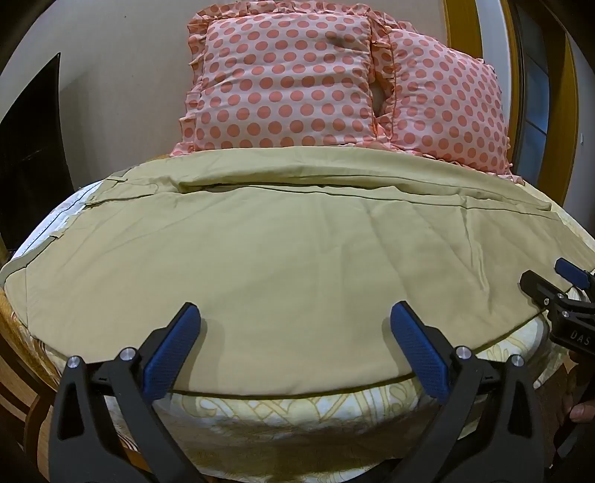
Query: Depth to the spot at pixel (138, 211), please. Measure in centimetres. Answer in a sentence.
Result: From the lens, the spot at pixel (138, 211) is about 21.6cm away.
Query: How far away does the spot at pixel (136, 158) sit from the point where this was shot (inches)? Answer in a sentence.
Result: The range from the camera to the spot at pixel (136, 158) is 22.9in.
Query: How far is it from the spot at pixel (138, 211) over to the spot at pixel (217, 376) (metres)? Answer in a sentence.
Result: Measured in 3D, the distance from the spot at pixel (138, 211) to the spot at pixel (217, 376) is 0.220m.
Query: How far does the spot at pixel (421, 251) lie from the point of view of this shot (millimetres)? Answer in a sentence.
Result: Looking through the camera, the spot at pixel (421, 251) is about 151mm away.
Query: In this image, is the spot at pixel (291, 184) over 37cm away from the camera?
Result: no
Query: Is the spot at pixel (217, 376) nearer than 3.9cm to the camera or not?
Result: no
